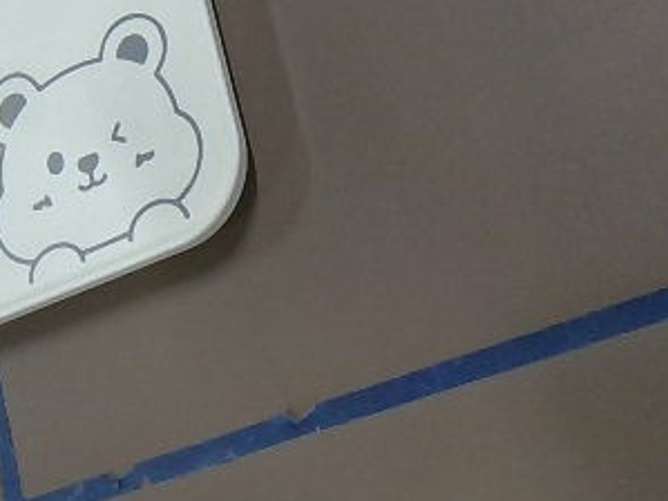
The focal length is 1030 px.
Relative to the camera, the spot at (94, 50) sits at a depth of 43.2 cm.
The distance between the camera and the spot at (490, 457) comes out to 33.9 cm.
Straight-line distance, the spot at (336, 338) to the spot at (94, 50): 16.2 cm.
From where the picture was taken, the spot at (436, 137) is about 36.4 cm away.
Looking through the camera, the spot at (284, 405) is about 37.4 cm away.
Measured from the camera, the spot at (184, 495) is 38.7 cm away.
